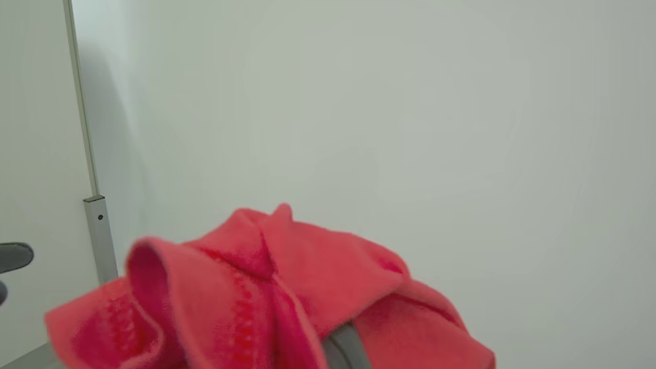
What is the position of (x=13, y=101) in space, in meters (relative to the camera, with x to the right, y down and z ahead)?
(-0.498, -0.133, 0.592)

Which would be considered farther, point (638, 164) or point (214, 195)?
point (214, 195)

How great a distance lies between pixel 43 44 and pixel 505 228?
766 millimetres

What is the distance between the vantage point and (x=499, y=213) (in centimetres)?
59.9

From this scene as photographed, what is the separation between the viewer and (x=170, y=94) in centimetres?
92.5

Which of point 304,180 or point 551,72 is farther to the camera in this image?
point 304,180

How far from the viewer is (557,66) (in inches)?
20.99

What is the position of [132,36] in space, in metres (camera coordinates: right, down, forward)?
(-0.473, -0.359, 0.952)

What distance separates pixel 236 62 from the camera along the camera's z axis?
805 millimetres

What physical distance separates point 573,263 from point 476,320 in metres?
0.173

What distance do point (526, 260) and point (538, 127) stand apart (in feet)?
0.635

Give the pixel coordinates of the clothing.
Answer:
(237, 315)

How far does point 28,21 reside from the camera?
1.865 feet

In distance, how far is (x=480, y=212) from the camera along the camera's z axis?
612 mm

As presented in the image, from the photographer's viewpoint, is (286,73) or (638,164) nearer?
(638,164)

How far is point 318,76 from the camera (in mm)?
716

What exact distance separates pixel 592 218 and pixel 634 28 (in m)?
0.233

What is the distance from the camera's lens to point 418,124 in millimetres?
641
